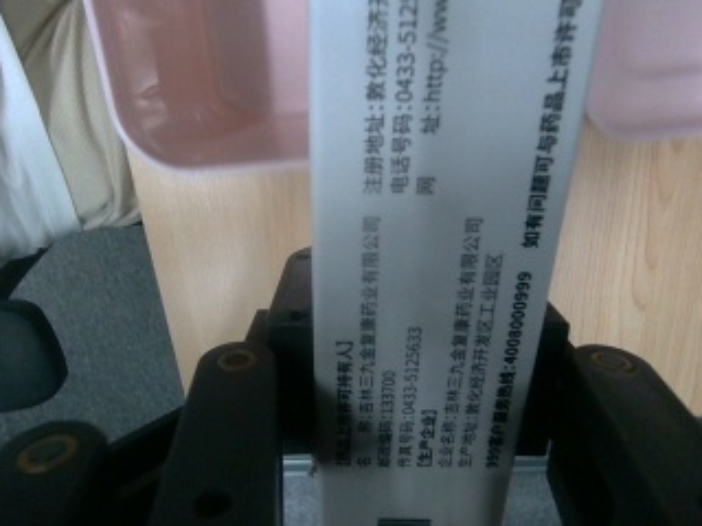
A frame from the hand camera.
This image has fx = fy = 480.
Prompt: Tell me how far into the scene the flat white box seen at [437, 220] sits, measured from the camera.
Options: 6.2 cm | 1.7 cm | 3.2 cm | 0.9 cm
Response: 6.2 cm

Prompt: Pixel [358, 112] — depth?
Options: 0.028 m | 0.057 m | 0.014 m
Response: 0.057 m

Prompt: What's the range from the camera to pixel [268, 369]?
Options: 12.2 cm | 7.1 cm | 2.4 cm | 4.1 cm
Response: 7.1 cm

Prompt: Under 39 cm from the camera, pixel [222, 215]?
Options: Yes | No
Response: Yes

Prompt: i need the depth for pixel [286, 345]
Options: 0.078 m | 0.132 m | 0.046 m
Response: 0.078 m

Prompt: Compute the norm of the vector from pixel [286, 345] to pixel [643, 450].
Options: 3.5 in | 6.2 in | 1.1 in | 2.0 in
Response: 2.0 in

